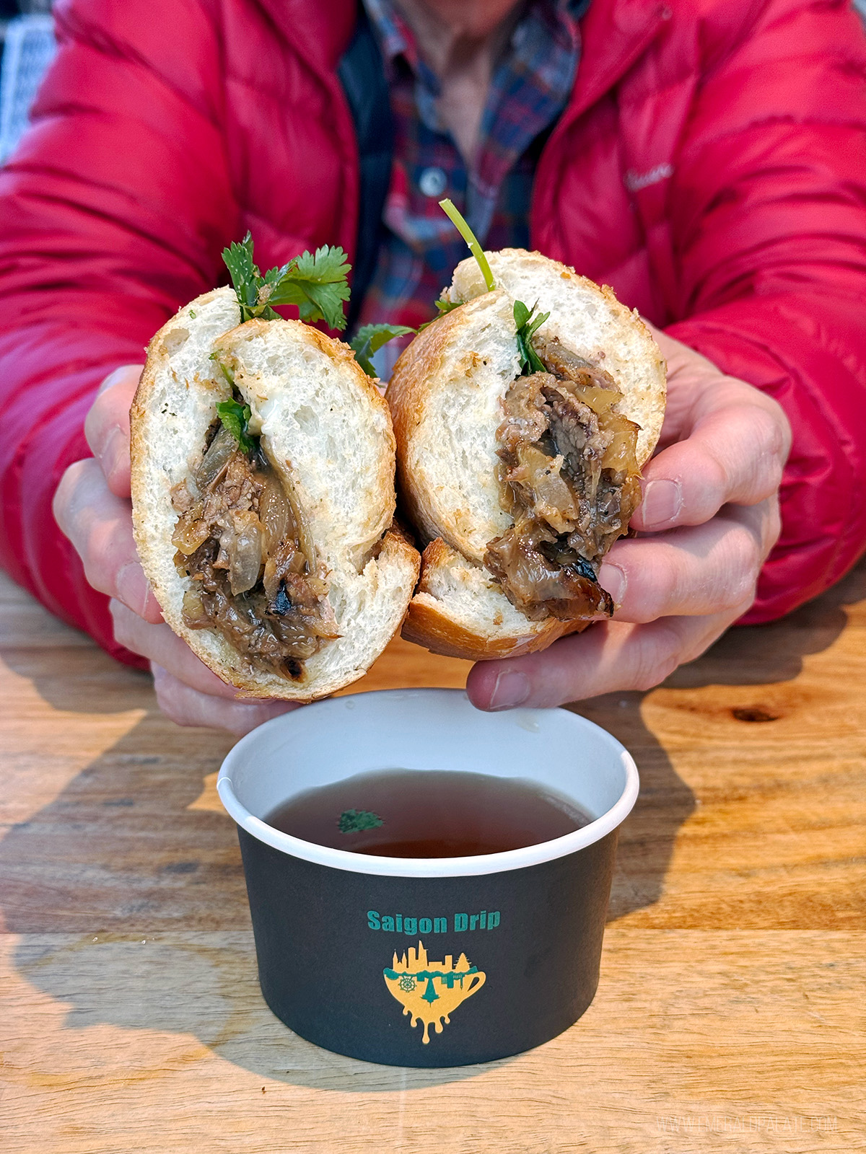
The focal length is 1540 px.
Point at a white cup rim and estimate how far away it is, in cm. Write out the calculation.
Position in the image: (425, 862)
Edge pixels: (221, 800), (626, 813)
Span in the image = √((626 - 221)² + (813 - 800)²) = 405 px
Actual span ≈ 9.1 cm
Depth = focal length · actual span / span in the image = 1540 · 9.1 / 405 = 34.6 cm
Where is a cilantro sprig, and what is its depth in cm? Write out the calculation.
Position in the image: (291, 284)
Edge pixels: (230, 275), (348, 292)
Span in the image = √((348 - 230)² + (292 - 275)²) = 119 px
Actual span ≈ 3.0 cm
Depth = focal length · actual span / span in the image = 1540 · 3.0 / 119 = 38.8 cm
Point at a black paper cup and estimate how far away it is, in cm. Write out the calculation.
Position in the image: (429, 911)
Edge pixels: (242, 852), (605, 911)
Span in the image = √((605 - 242)² + (911 - 852)²) = 368 px
Actual span ≈ 8.6 cm
Depth = focal length · actual span / span in the image = 1540 · 8.6 / 368 = 36.0 cm
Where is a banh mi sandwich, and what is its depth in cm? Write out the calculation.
Position in the image: (522, 450)
Edge pixels: (494, 655), (546, 260)
Span in the image = √((546 - 494)² + (655 - 260)²) = 398 px
Actual span ≈ 9.7 cm
Depth = focal length · actual span / span in the image = 1540 · 9.7 / 398 = 37.5 cm
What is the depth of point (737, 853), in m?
0.444
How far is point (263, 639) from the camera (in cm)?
36.9
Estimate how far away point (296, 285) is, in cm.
38.7
